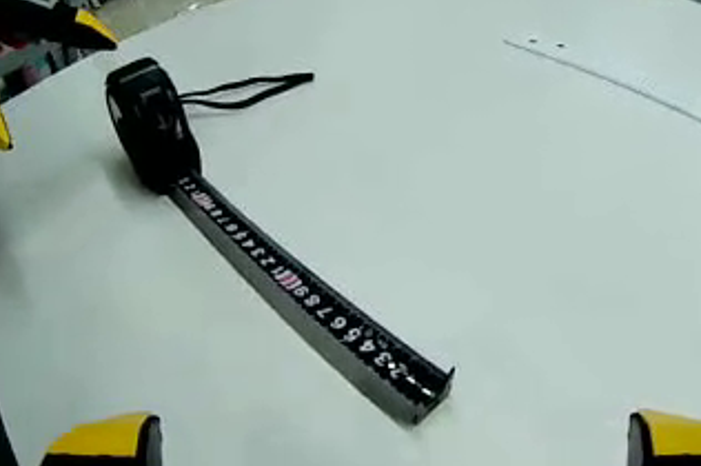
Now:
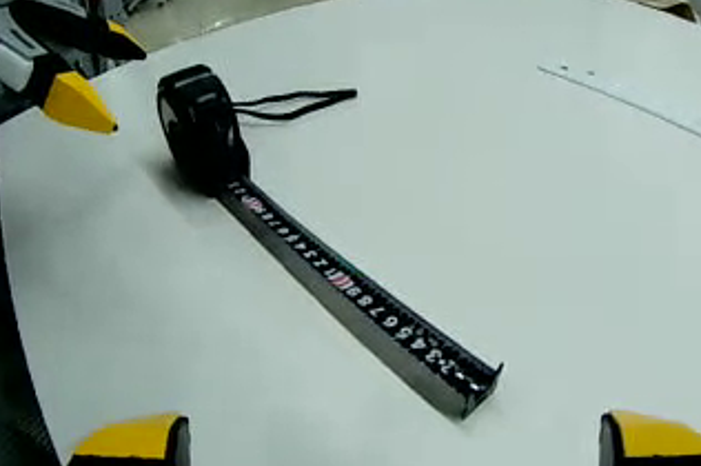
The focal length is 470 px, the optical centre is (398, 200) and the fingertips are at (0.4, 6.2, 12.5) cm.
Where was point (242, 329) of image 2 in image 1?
[192, 333]
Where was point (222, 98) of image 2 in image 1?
[168, 92]
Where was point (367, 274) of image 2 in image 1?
[314, 271]
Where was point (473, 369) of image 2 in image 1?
[425, 373]
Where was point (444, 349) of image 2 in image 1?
[394, 351]
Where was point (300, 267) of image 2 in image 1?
[248, 266]
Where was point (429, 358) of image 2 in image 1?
[377, 361]
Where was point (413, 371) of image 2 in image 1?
[361, 375]
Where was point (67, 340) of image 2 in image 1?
[29, 349]
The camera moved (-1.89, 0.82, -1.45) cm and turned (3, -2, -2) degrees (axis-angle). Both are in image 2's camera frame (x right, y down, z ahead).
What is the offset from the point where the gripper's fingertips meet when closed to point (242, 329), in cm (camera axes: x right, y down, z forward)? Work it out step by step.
Match in image 1: (192, 333)
Lens distortion: too large to triangulate
Depth by eye ~ 23.8 cm
Right of the camera ~ -8.4 cm
Down from the camera ~ 7.0 cm
From the fingertips = (right, down, depth) - fingertips = (-8.4, 7.0, 23.8) - (0.4, 6.2, 12.5) = (-8.8, 0.8, 11.3) cm
Between the fingers? no
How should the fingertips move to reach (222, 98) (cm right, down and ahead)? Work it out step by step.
Match in image 1: (168, 92)
Lens distortion: too large to triangulate
Depth by eye ~ 31.4 cm
Right of the camera ~ -12.5 cm
Down from the camera ~ -7.3 cm
From the fingertips = (right, down, depth) - fingertips = (-12.5, -7.3, 31.4) - (0.4, 6.2, 12.5) = (-12.9, -13.5, 18.9) cm
Between the fingers? no
